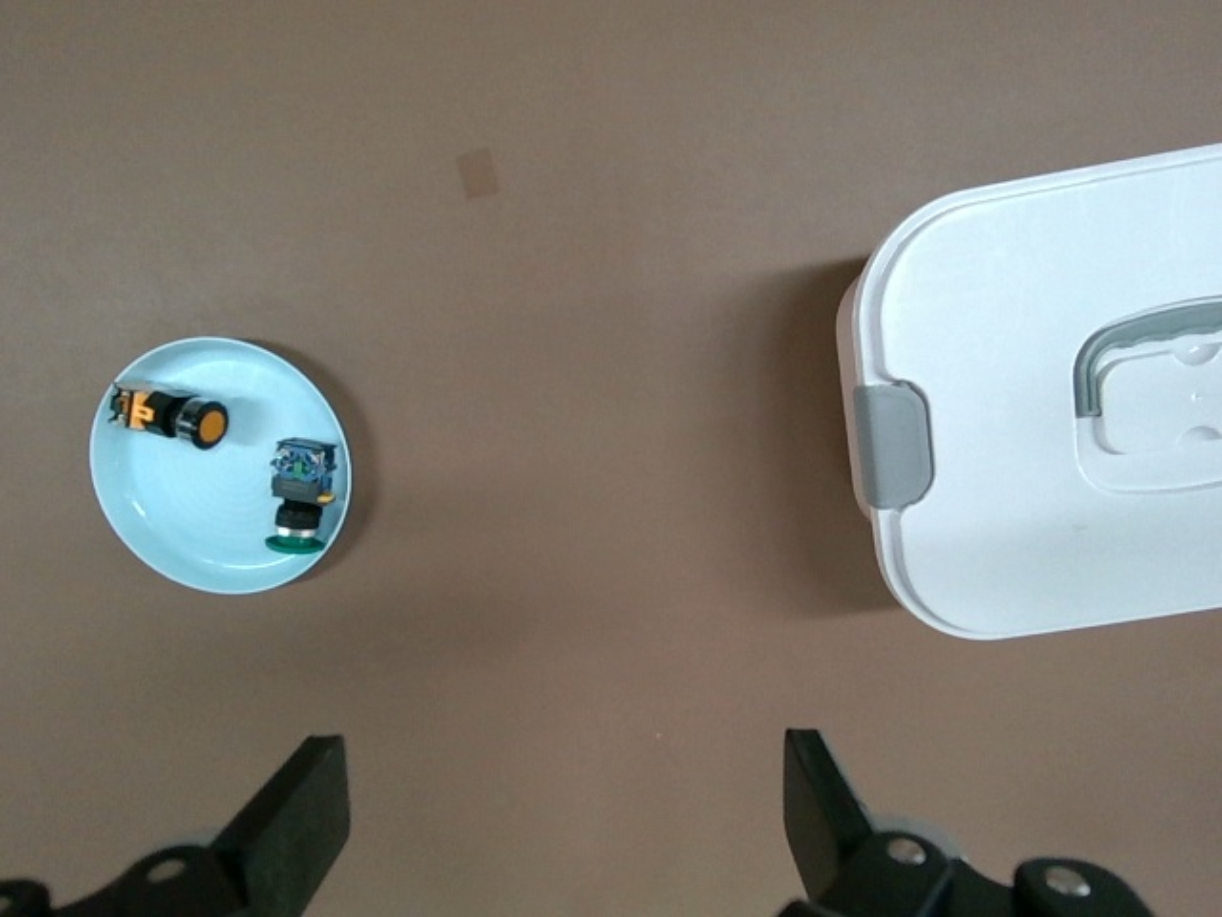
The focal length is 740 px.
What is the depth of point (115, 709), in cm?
57.4
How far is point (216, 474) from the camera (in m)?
0.538
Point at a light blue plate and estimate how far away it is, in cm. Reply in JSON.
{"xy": [193, 511], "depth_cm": 54.3}
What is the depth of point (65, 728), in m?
0.577
